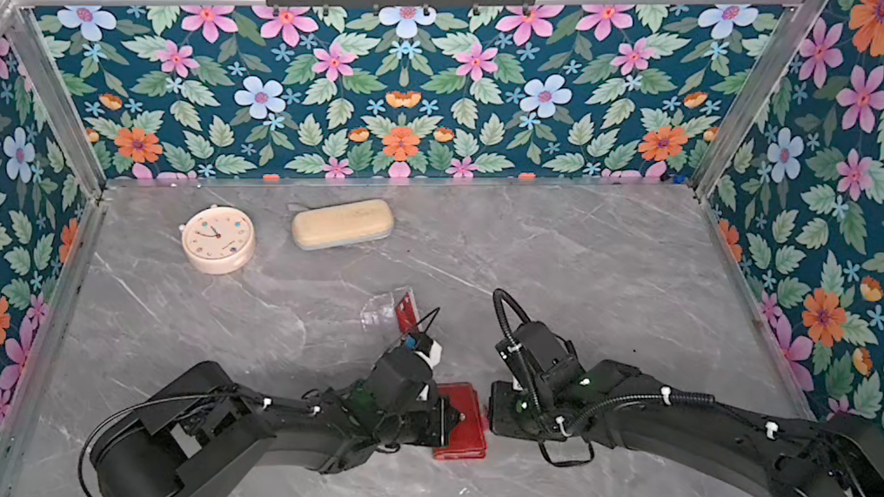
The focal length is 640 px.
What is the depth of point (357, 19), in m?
1.005
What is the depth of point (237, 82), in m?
1.098
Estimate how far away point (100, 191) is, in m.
1.253
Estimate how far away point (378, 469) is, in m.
0.886
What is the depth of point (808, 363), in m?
0.993
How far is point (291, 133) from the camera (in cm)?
119.2
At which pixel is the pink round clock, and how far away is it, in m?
(218, 238), 1.119 m
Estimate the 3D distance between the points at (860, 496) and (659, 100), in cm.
78.3
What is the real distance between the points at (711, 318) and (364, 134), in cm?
67.2
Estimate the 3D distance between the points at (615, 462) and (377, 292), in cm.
43.2
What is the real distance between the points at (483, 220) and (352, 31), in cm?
41.3
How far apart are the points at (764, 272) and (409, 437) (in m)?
0.719
